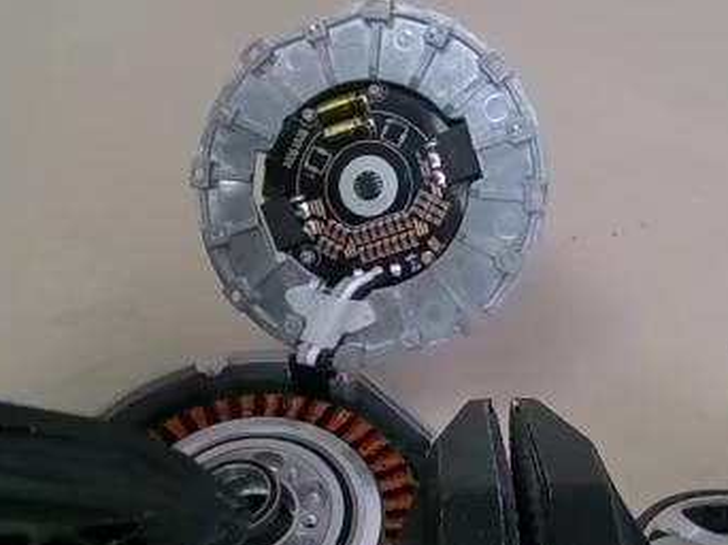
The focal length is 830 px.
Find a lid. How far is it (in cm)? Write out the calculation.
Location: (369, 177)
Edge pixels: (208, 245), (534, 122)
Apparent size = √((534 - 208)² + (245 - 122)²) = 348 px
Real size ≈ 8.9 cm
Depth = focal length · real size / apparent size = 830 · 8.9 / 348 = 21.2 cm
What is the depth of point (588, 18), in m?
0.450
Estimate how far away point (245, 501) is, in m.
0.183
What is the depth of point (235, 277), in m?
0.216
